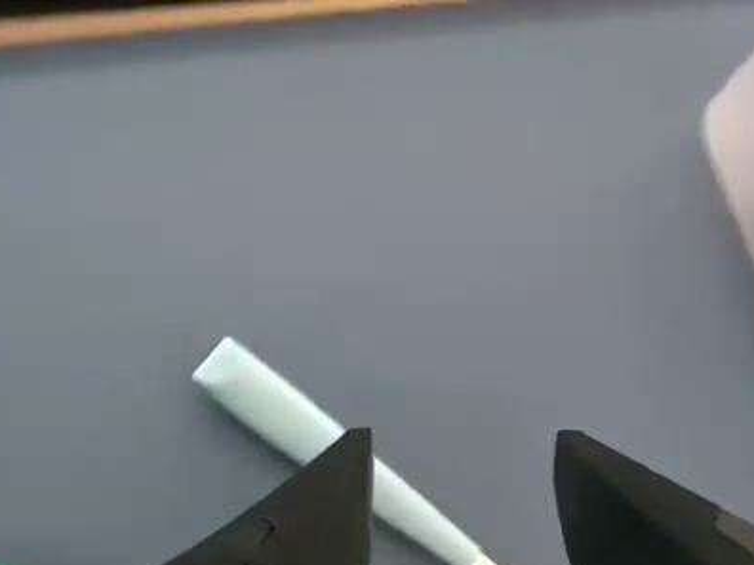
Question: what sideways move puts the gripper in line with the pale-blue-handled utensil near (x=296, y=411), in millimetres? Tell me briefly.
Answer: That's 41 mm to the left.

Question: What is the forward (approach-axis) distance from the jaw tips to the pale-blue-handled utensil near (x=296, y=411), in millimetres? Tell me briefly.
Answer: Still 53 mm.

